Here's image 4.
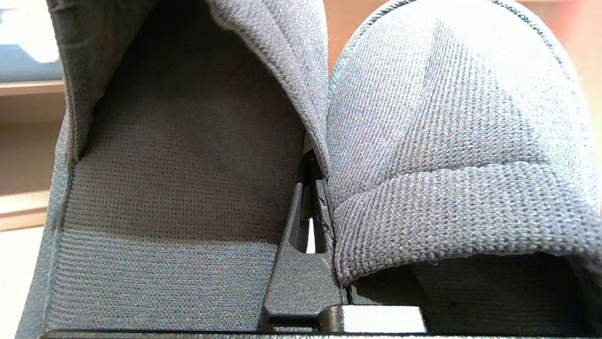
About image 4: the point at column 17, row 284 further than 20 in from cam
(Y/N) Y.
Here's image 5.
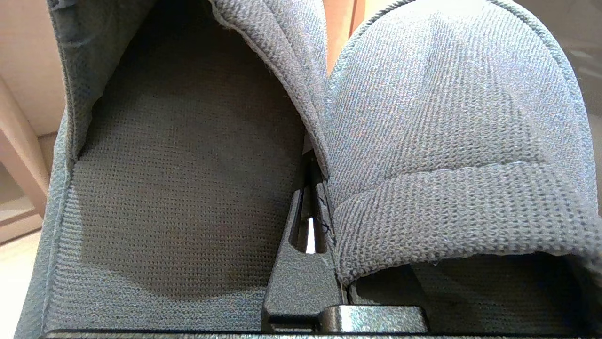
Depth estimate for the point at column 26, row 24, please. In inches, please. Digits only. 40.5
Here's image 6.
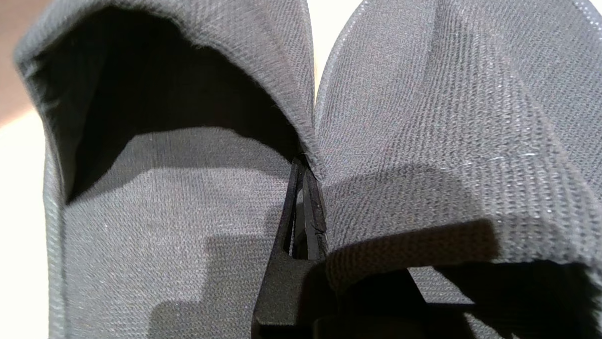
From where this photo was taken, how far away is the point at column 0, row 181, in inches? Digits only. 6.7
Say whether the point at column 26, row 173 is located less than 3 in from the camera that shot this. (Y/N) N.
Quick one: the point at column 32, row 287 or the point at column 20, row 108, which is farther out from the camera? point at column 20, row 108
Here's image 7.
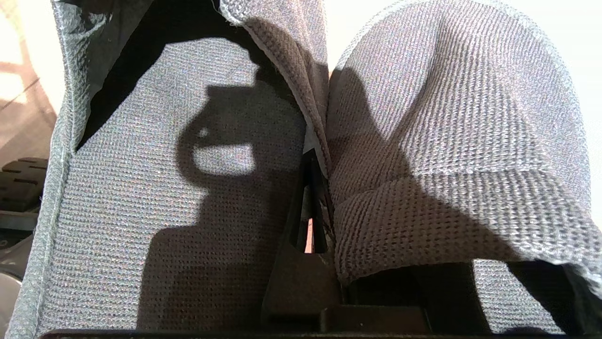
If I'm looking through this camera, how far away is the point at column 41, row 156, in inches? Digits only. 17.6
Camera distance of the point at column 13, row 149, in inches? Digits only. 17.4
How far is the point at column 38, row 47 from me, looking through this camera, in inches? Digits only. 15.5
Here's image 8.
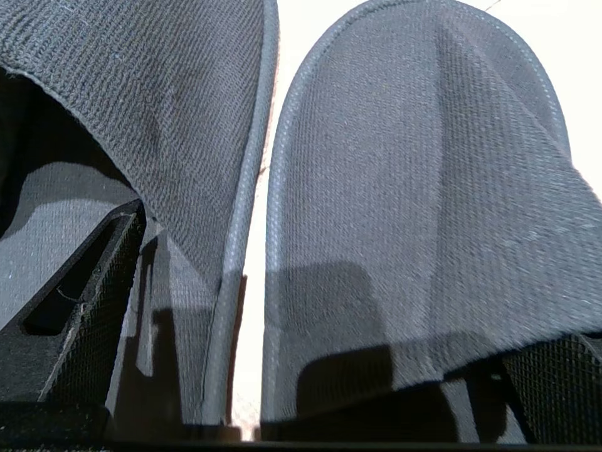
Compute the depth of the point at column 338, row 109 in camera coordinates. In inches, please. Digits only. 5.5
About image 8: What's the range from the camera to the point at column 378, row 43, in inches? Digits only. 5.7
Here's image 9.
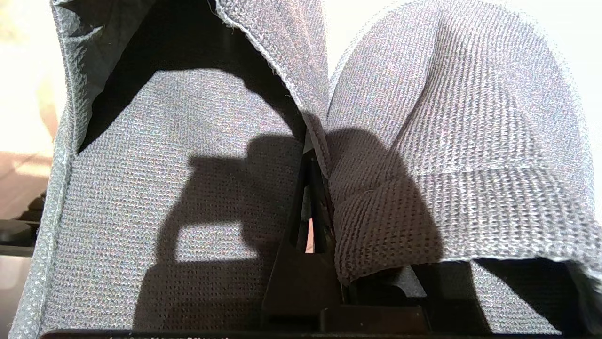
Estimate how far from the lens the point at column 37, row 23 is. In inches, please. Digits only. 18.2
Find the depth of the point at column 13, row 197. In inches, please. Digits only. 20.0
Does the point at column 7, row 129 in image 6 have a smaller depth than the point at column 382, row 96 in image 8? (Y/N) N.
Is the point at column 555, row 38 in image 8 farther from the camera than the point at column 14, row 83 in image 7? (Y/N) N.
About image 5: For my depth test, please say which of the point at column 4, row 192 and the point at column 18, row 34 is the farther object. point at column 18, row 34
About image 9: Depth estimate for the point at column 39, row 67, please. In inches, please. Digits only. 18.6
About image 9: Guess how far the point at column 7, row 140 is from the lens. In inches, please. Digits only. 19.2
